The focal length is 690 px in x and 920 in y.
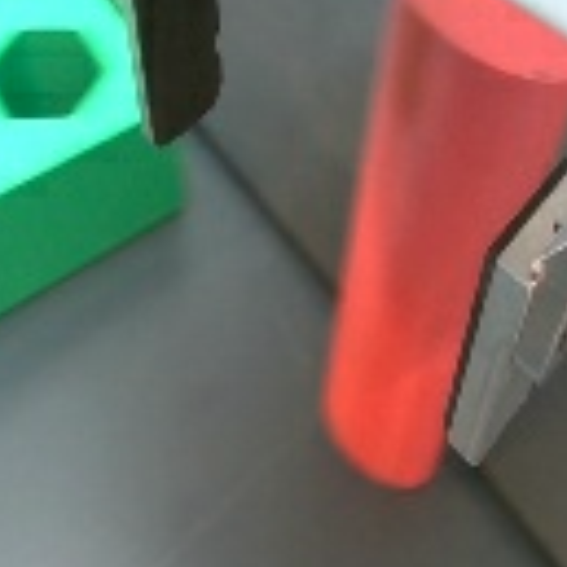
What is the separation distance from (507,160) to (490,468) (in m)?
0.126

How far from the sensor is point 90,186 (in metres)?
0.300

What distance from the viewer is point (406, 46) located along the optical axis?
183mm

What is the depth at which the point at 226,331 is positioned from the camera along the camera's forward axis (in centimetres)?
31.0

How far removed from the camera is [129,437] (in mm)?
279

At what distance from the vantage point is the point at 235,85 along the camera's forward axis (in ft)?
1.162

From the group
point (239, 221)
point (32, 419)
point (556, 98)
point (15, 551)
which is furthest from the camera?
point (239, 221)

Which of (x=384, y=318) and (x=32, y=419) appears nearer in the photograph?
(x=384, y=318)

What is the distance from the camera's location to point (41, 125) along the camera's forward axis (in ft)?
0.963

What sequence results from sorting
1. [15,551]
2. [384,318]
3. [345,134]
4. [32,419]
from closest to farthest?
[384,318], [15,551], [32,419], [345,134]

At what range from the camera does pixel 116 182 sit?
309 mm

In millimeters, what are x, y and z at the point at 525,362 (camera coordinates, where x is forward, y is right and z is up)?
(123, 44, -11)

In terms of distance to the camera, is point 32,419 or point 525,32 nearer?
point 525,32

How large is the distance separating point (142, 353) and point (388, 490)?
0.377ft

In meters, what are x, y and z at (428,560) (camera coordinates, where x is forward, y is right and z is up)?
(0.262, 0.057, -0.081)

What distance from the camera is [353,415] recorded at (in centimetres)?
26.8

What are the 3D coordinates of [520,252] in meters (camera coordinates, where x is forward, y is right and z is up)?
(0.118, 0.041, 0.004)

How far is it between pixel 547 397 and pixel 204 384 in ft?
0.459

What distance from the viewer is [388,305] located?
0.225 m

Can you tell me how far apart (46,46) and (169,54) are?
0.203 metres

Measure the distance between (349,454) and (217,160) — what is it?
0.476ft

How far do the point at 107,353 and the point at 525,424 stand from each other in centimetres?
17.6

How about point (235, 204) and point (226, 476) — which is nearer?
point (226, 476)
